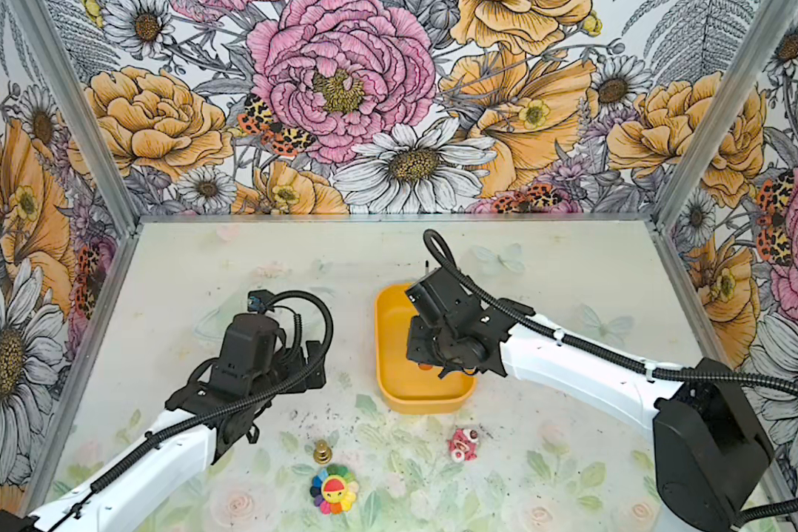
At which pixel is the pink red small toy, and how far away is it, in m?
(462, 444), 0.864 m
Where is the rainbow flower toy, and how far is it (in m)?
(334, 487), 0.851 m
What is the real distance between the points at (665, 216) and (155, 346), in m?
1.107
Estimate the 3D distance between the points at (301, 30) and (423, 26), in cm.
20.6
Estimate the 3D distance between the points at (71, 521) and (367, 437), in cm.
53.1
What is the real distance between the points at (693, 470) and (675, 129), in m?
0.856
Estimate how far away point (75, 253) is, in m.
1.065
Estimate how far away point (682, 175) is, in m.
1.167
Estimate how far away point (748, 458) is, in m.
0.493
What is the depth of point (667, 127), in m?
1.107
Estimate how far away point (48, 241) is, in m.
0.974
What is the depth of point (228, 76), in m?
1.018
